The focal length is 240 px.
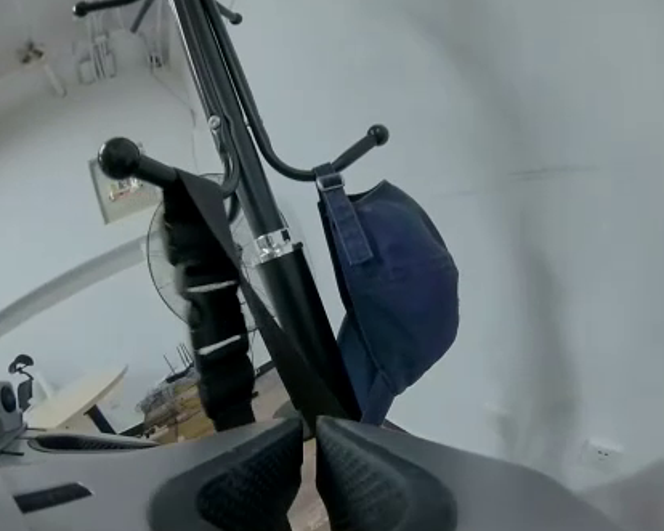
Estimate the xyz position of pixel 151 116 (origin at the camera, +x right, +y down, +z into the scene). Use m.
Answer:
(-1.638, -1.473, 1.793)

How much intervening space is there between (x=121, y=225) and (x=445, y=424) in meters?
2.53

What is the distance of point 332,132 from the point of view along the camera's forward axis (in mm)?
730

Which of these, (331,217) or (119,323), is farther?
(119,323)

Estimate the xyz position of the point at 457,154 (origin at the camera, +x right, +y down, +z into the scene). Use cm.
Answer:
(25.5, -22.7, 46.0)

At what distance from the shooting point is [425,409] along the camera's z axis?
791 millimetres

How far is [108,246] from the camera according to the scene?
5.119 feet

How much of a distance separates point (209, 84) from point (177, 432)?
8.171ft

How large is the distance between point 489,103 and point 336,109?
0.44m

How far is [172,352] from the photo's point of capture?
1.81m

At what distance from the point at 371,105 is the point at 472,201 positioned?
349mm

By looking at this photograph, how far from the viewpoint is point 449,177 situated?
49.0 centimetres

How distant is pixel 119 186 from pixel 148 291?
3.174 ft

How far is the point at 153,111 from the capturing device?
70.76 inches

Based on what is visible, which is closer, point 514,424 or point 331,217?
point 331,217

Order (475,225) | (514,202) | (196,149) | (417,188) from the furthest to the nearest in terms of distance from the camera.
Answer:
(196,149), (417,188), (475,225), (514,202)

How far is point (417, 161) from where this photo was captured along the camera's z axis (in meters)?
0.54

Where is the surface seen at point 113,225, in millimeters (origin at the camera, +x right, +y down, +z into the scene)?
(-1819, -399, 1597)

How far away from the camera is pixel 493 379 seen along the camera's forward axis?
1.710 feet

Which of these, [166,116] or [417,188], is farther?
[166,116]

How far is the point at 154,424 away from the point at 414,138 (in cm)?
268.5

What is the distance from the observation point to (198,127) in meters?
1.94

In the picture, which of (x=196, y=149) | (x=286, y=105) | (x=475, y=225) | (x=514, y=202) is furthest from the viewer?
(x=196, y=149)
